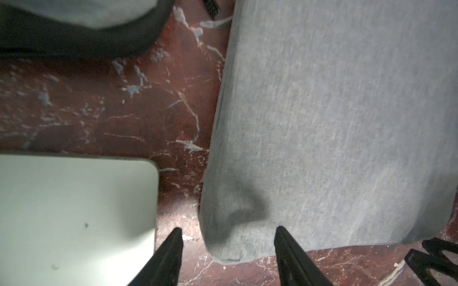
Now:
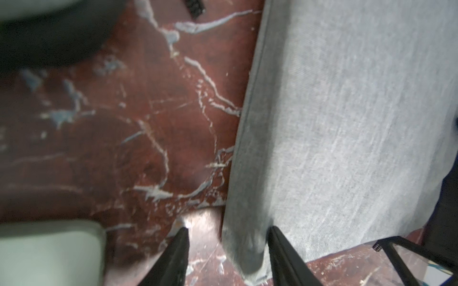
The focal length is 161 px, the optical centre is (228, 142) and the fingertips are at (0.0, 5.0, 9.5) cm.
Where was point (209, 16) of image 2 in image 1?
[222, 14]
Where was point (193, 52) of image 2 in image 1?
[213, 41]
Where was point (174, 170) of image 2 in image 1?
[202, 129]
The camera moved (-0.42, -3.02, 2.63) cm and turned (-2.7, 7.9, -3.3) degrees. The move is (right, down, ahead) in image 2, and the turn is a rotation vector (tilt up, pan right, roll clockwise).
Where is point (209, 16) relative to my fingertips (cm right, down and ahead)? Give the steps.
Same point in image 1: (222, 14)
Lens distortion: small, but non-square pixels can throw off triangulation
Depth by eye ≈ 8.3 cm
Right of the camera ≈ -1.0 cm
Down from the camera ≈ -6.1 cm
From the fingertips = (right, down, depth) − fingertips = (-1.0, -6.1, 8.3) − (0.0, 5.0, 9.5) = (-1.0, -11.1, -1.2) cm
Would closing now pinch that exact spot? no
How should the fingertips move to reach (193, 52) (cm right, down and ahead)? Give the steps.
Same point in image 1: (213, 41)
Lens distortion: small, but non-square pixels can throw off triangulation
Depth by eye ≈ 8.3 cm
Right of the camera ≈ -1.8 cm
Down from the camera ≈ -4.4 cm
From the fingertips = (right, down, depth) − fingertips = (-1.8, -4.4, 8.3) − (0.0, 5.0, 9.5) = (-1.8, -9.4, -1.2) cm
Would closing now pinch that exact spot? no
